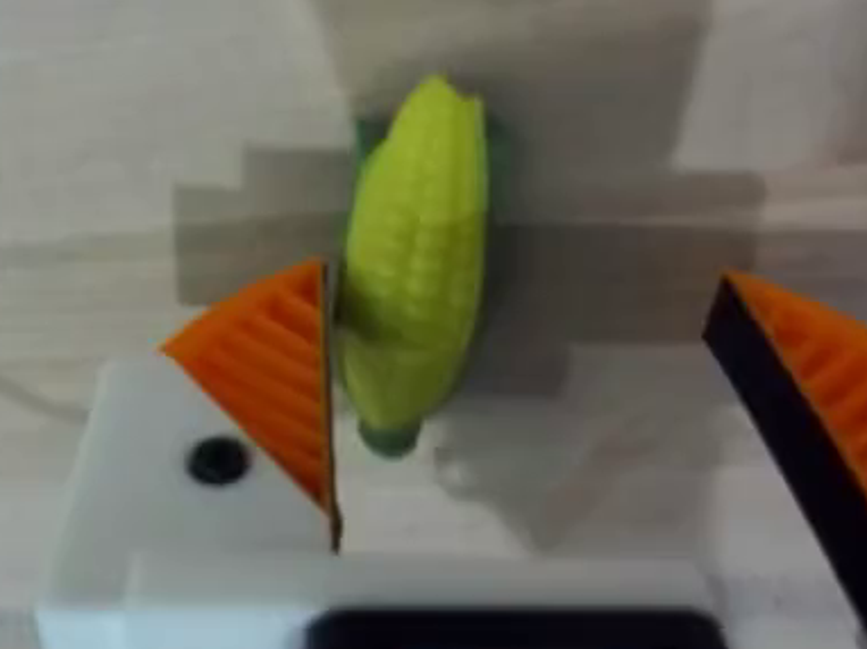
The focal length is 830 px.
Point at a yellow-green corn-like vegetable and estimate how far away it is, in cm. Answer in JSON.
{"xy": [423, 191], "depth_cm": 17.8}
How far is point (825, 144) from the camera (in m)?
0.193
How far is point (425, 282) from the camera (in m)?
0.182
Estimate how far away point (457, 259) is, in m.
0.182
